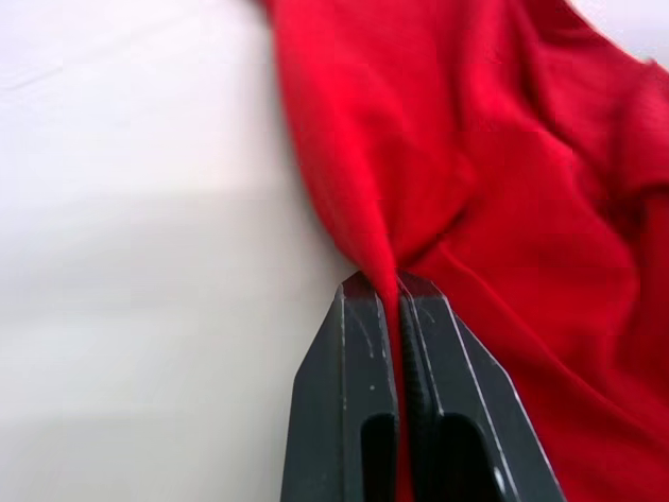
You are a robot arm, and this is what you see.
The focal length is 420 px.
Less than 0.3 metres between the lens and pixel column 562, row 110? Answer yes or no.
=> yes
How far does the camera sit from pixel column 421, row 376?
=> 0.063 metres
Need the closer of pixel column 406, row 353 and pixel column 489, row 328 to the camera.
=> pixel column 406, row 353
